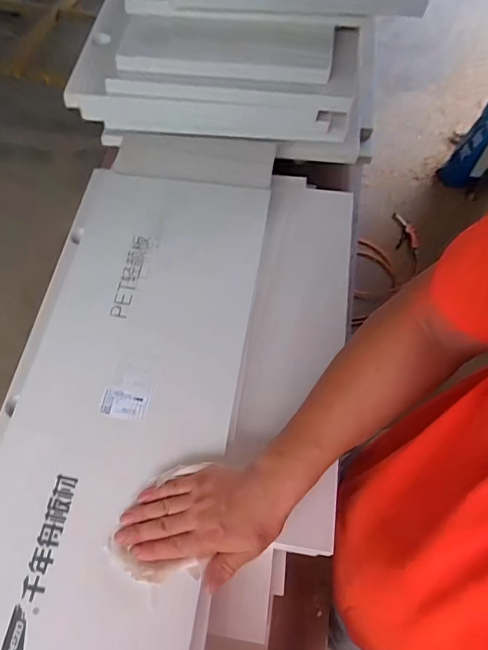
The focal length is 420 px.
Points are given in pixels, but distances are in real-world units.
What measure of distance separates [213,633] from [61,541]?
0.20 metres

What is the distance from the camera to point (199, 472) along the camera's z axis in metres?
0.43

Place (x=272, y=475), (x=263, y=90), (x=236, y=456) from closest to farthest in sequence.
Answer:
(x=272, y=475), (x=236, y=456), (x=263, y=90)

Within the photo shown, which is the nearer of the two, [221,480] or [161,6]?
[221,480]

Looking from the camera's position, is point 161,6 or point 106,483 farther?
point 161,6

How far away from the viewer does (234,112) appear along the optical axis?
0.76 m

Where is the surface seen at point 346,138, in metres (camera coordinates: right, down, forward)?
(0.148, -0.264, 0.805)

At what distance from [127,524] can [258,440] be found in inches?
7.53

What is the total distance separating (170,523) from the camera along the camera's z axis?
0.39 meters

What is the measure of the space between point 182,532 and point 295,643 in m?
0.29

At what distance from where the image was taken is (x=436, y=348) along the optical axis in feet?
1.41

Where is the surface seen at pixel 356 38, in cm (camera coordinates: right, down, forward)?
(15.4, -39.9, 81.8)

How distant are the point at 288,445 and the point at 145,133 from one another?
59.7cm

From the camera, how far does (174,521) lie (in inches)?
15.58

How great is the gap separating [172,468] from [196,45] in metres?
0.63

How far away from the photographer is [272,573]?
0.47m

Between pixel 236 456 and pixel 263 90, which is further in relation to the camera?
pixel 263 90

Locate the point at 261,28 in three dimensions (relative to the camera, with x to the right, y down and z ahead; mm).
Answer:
(11, -413, 791)

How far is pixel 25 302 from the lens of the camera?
2.04 meters

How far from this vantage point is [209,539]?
38.3 cm

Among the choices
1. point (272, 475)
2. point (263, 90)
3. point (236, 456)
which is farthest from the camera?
point (263, 90)

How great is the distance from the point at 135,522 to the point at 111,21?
818 mm

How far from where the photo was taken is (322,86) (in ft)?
2.44
